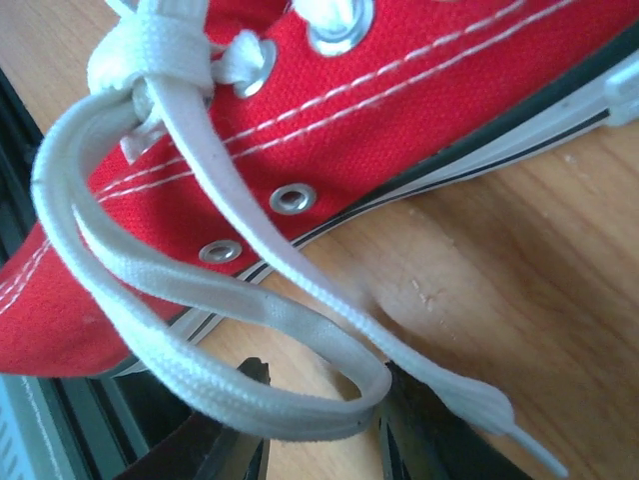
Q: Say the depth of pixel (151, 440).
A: Approximately 6.2 in.
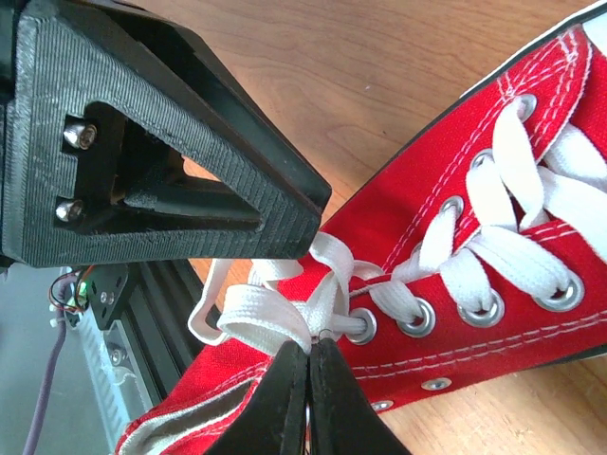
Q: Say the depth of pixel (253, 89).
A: Approximately 9.5 in.
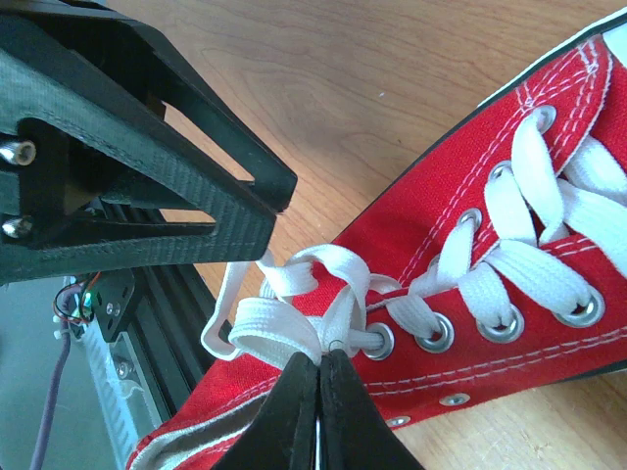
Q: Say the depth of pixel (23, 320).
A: Approximately 20.1 in.
